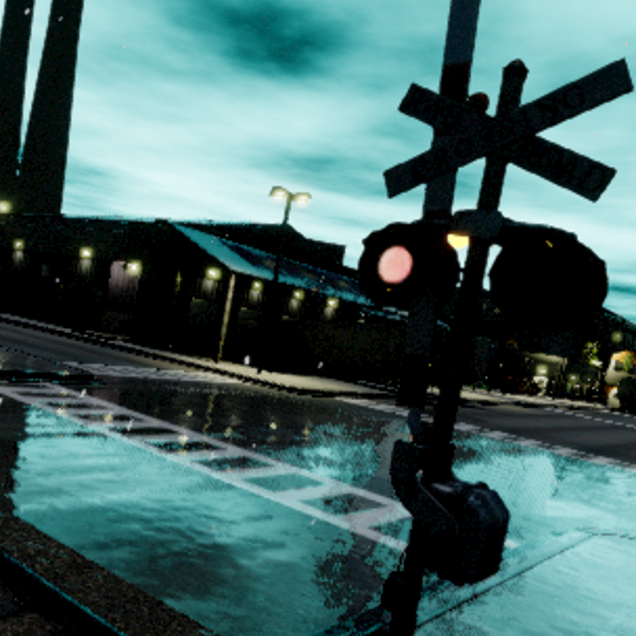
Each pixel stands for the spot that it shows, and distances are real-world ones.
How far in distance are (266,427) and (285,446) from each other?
2.63 meters

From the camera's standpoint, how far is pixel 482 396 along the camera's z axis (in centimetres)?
5695

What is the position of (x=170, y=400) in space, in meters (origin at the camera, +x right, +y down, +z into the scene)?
(-4.91, 2.80, 21.34)

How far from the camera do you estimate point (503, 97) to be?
19.3 ft

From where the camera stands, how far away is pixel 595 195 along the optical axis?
5350mm

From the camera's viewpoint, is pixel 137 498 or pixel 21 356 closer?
pixel 137 498

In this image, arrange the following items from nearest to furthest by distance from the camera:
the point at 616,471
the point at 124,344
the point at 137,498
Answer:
1. the point at 137,498
2. the point at 616,471
3. the point at 124,344

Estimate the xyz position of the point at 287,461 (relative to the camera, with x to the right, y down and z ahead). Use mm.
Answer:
(-759, 3355, 15138)

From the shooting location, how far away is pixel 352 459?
17073mm

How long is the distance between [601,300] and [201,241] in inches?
1470

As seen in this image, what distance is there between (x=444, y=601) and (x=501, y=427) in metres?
27.7

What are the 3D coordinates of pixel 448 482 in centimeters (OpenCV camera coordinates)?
(107, 142, 576)

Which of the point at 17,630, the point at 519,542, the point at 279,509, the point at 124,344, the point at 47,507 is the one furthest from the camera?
the point at 124,344

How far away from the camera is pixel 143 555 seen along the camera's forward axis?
763cm

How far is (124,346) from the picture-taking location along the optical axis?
38423mm

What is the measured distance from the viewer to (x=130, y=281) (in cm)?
4607

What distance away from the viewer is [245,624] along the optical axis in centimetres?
642

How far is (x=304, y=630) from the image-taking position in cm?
658

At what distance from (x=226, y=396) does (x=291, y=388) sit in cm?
692

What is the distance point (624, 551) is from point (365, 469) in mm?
5834

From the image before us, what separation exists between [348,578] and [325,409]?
758 inches

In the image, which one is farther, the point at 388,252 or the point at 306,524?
the point at 306,524
